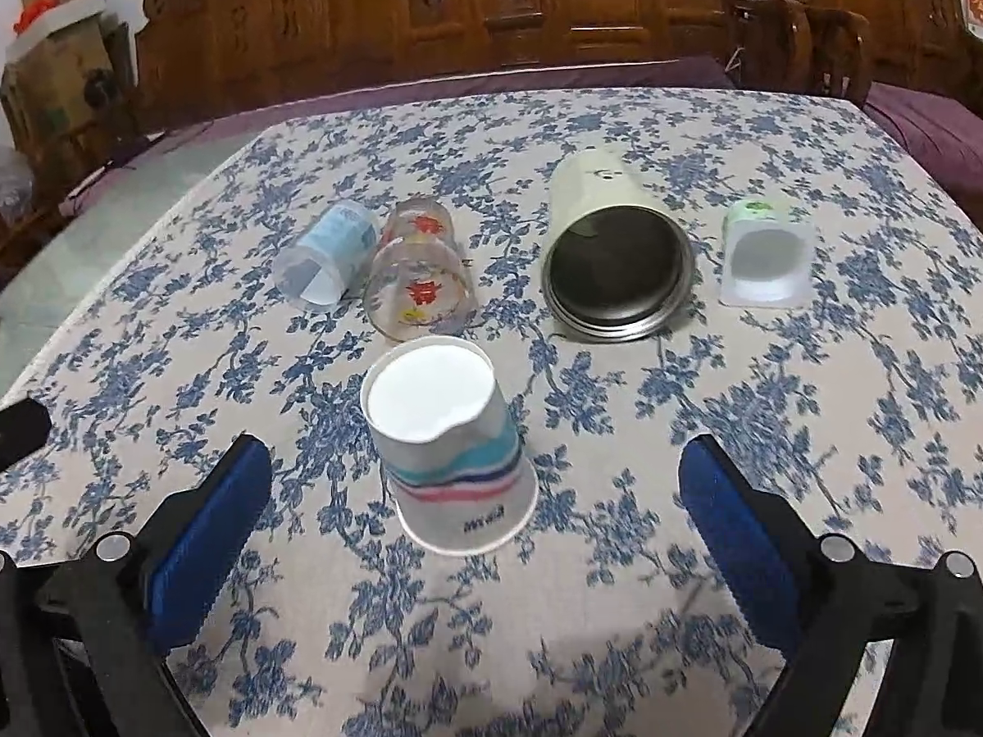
(1) Let me know the depth of the cup at pixel (x=461, y=483). Roughly is fine. Don't use digits.
Solution: eighteen centimetres
(2) Measure the width of the cup at pixel (x=461, y=483) from the image. Roughly is fine. Don't use digits.
Solution: five centimetres
